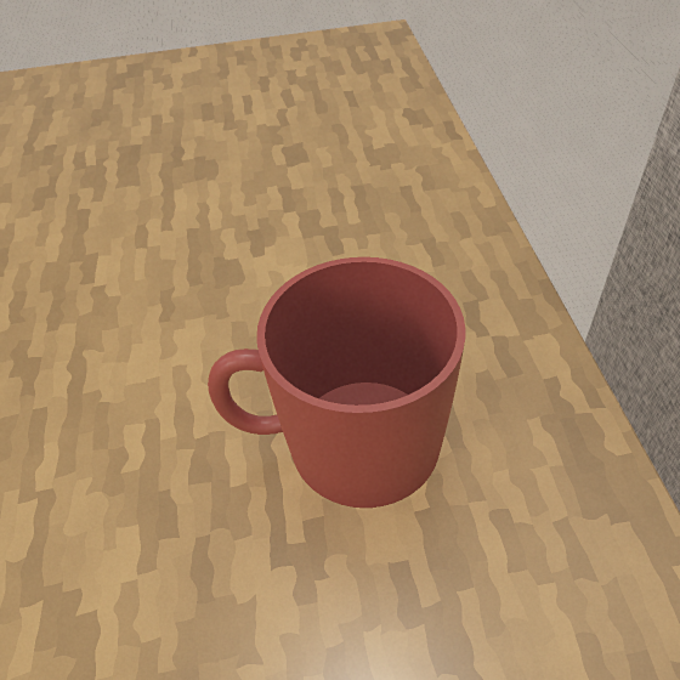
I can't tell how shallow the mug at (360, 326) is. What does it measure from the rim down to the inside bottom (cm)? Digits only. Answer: 9.0
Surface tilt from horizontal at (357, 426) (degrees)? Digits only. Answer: 88
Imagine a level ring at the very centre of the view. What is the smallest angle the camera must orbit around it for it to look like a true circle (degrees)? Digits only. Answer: 41
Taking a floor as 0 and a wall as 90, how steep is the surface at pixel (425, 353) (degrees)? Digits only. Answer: 86
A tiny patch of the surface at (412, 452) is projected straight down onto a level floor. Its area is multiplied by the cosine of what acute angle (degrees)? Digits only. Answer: 86
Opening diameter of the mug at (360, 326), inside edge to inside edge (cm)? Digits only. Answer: 8.5
